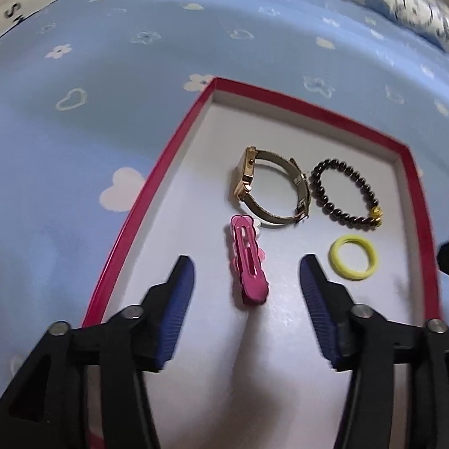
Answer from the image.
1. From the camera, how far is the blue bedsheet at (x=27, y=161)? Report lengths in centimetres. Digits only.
17.5
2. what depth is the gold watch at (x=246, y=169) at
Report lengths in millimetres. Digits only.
182
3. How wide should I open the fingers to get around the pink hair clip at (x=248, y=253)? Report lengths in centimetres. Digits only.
1.8
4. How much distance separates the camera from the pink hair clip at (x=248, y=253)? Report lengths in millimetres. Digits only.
161
